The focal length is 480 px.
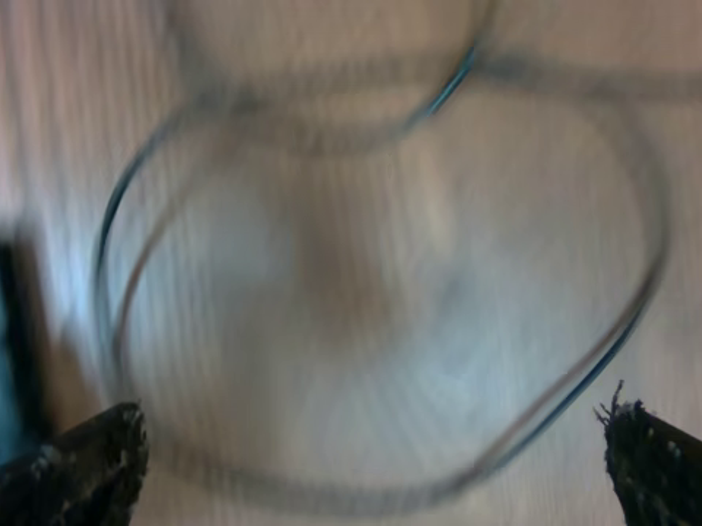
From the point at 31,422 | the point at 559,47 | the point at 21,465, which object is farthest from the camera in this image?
the point at 559,47

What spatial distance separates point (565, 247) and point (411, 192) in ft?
0.288

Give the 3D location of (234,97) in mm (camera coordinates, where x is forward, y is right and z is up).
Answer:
(241, -58, 83)

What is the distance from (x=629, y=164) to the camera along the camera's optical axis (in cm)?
24.8

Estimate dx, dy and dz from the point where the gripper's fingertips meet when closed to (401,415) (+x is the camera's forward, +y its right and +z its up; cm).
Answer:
(14.9, 2.1, -4.5)

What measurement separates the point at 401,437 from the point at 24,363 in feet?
0.593

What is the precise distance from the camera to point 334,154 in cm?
24.2

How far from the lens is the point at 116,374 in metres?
0.238

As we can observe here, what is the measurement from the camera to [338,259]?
0.795ft

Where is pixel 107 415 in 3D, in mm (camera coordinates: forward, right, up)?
(86, -43, -27)

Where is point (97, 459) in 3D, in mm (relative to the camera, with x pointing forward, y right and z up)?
(81, -42, -33)

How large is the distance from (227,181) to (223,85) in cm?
4.8

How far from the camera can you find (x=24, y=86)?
0.237 meters

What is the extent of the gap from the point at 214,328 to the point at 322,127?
11.4cm

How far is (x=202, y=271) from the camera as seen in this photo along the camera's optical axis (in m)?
0.240

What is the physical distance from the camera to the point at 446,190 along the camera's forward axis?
0.801 ft

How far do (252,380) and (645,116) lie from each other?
252 millimetres

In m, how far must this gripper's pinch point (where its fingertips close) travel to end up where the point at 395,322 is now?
0.150

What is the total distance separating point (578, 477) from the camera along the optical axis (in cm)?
24.7

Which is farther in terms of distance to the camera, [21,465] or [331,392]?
[331,392]

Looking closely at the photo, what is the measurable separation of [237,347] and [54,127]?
0.138 meters

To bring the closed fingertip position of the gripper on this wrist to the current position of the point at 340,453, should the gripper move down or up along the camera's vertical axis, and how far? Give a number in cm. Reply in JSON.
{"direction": "down", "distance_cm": 6.3}

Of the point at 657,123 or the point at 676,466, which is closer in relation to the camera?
the point at 676,466

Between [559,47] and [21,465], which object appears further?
[559,47]

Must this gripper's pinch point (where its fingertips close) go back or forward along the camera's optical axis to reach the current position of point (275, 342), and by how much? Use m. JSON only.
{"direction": "forward", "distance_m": 0.146}

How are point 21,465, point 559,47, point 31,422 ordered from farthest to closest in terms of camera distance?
point 559,47
point 31,422
point 21,465

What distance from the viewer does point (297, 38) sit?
0.242m
